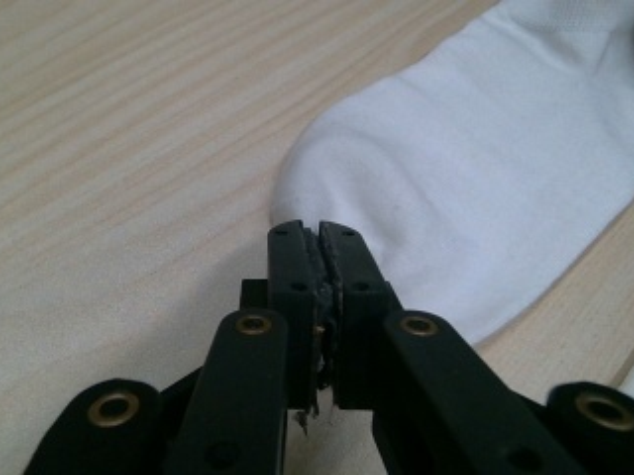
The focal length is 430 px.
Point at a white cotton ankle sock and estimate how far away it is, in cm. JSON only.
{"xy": [484, 159], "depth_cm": 13.8}
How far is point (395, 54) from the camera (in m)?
0.160
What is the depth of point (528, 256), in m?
0.127
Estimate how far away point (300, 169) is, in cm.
11.5
